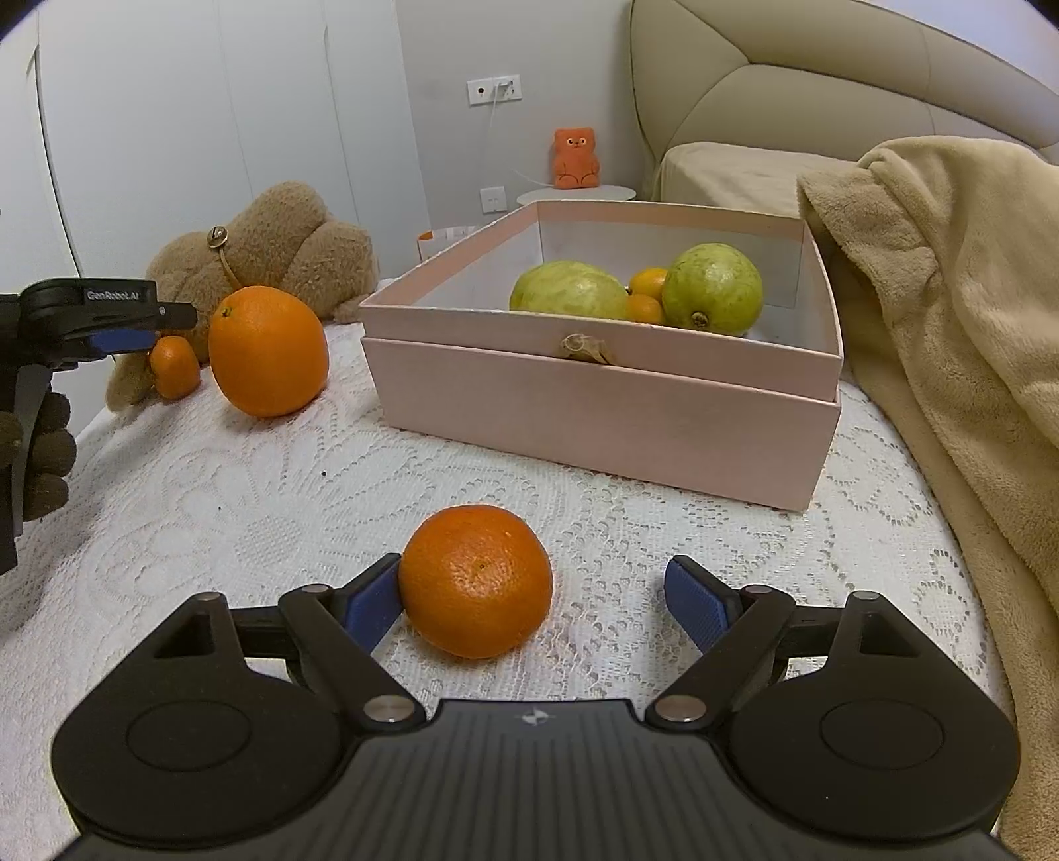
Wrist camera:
After exchanging the positions of the brown plush dog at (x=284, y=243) and the orange at (x=476, y=569), would the camera see the orange at (x=476, y=569) as the more distant of the two?
1: yes
2: no
1
With the camera looking straight north, which compass direction, west or east, leads from the orange at (x=476, y=569) toward the brown plush dog?
1: east
2: west
2
From the camera's view, which side of the orange at (x=476, y=569) should you push, left or right, to slide it toward the brown plush dog?
1: right
2: left
1
If pixel size alone were used to judge real size, would that method overestimate or underestimate the brown plush dog relative to the orange at (x=476, y=569)?
1: underestimate
2: overestimate
1
